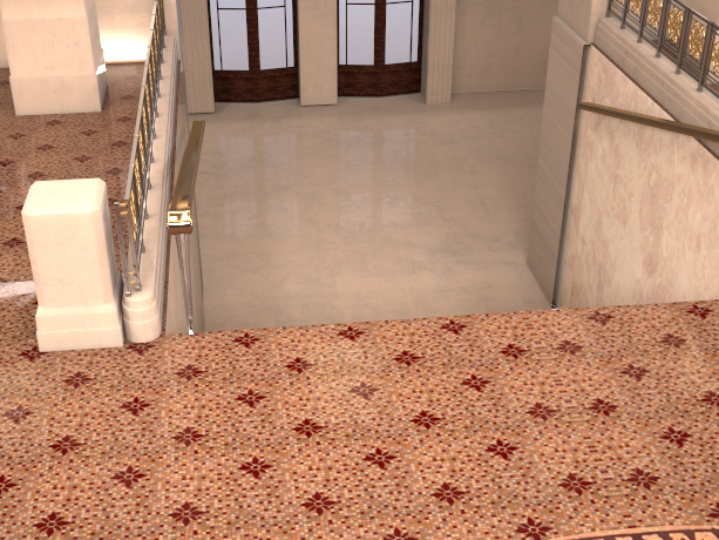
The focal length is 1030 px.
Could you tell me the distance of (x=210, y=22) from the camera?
55.8 feet

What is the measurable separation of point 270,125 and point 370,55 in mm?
2150

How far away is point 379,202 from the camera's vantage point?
1420 cm

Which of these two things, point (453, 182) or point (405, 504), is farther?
point (453, 182)

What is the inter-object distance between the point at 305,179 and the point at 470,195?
2.38 m

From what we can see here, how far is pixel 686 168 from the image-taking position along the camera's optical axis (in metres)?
8.29

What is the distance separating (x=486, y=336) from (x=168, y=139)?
3159 millimetres

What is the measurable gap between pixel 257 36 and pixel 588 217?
8.28 metres

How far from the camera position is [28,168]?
7.61 meters

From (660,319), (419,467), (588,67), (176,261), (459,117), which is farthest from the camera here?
(459,117)

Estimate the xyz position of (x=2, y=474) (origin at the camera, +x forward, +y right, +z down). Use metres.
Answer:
(4.54, -1.60, 0.92)

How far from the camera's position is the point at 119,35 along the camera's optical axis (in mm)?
9706

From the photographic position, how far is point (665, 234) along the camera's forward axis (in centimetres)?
873

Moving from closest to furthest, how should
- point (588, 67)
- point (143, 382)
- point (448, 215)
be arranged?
1. point (143, 382)
2. point (588, 67)
3. point (448, 215)

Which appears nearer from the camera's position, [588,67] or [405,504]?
[405,504]

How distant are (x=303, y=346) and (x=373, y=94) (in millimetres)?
12800

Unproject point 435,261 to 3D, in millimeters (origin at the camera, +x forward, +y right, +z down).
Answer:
(12716, 929, -101)

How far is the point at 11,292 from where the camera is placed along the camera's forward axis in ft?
19.7

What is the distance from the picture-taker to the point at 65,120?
849 centimetres

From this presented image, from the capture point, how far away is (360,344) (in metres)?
5.52

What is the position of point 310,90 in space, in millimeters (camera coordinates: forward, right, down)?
(17372, -824, -2956)

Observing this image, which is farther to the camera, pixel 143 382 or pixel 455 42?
pixel 455 42

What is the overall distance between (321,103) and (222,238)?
5.02 metres
